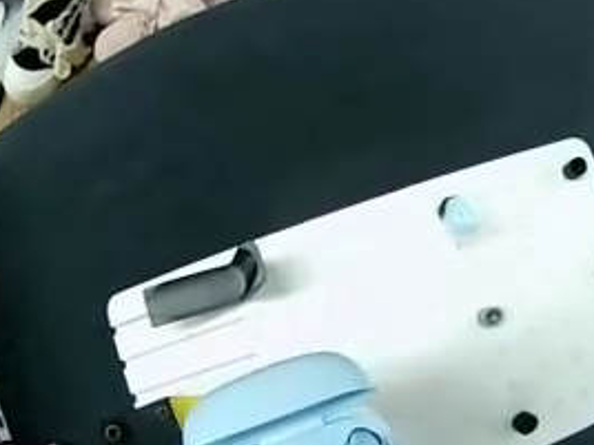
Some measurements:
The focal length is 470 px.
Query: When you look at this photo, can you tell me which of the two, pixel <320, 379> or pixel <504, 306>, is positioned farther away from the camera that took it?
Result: pixel <504, 306>
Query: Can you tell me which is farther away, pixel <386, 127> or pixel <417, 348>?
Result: pixel <386, 127>
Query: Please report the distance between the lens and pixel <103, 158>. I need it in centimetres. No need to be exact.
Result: 29 centimeters
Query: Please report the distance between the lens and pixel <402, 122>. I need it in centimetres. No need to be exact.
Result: 26 centimeters
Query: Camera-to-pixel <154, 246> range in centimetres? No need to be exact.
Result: 27 centimeters
